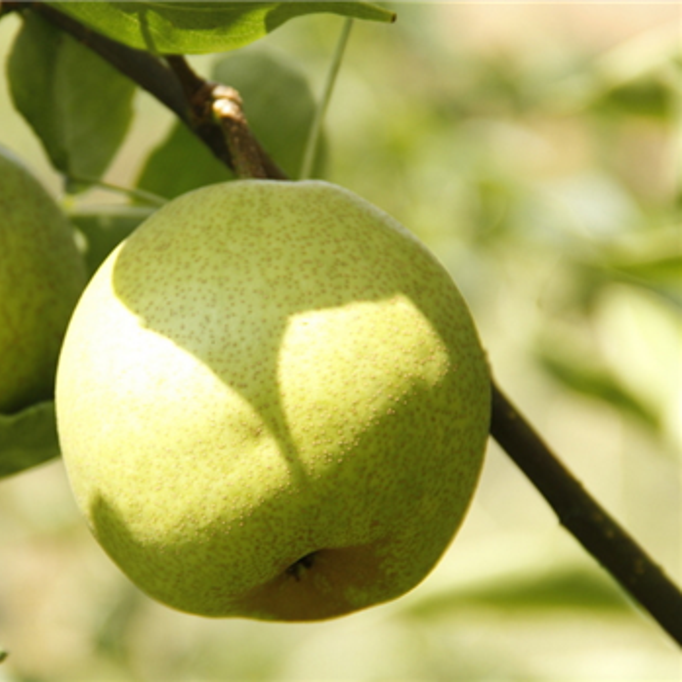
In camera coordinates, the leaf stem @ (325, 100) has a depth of 33.8 centimetres.
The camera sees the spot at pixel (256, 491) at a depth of 26.6 centimetres.
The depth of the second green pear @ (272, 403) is 26.3 centimetres.
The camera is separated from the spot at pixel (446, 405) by 27.3 centimetres.
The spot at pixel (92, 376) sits 27.5 centimetres from the camera.
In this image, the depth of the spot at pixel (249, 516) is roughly 26.8 centimetres.
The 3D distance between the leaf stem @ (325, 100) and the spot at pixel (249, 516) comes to 10.8 centimetres.
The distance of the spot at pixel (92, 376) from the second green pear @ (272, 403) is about 3.2 centimetres.
